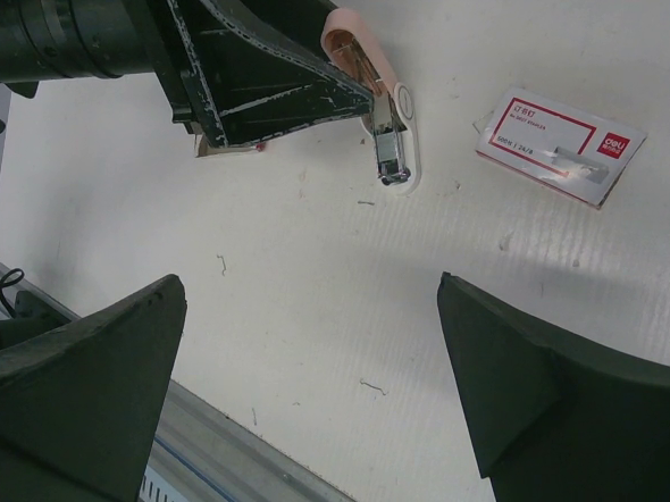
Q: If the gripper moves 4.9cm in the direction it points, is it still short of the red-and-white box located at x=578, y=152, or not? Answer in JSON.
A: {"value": true}
